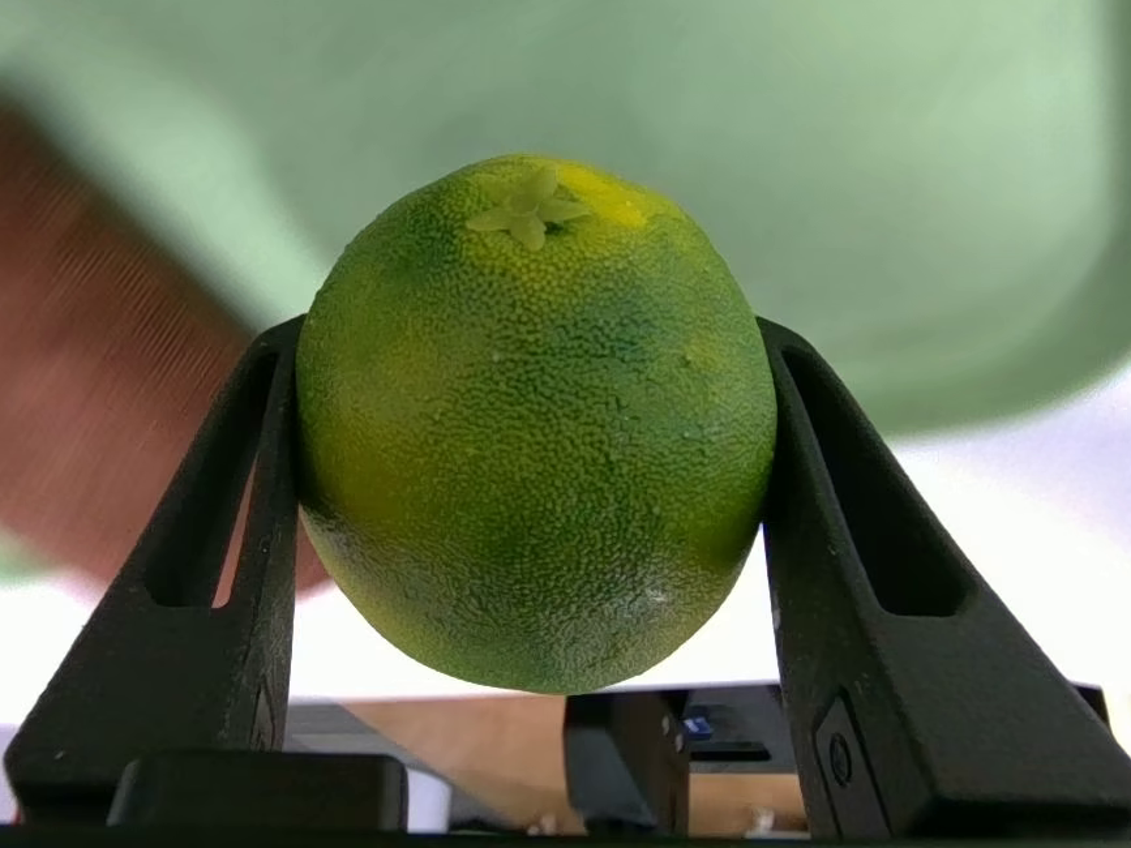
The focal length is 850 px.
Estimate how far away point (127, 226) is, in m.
0.159
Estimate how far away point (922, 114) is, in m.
0.135
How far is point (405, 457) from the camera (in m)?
0.094
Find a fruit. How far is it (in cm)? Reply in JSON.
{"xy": [534, 376], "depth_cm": 9.0}
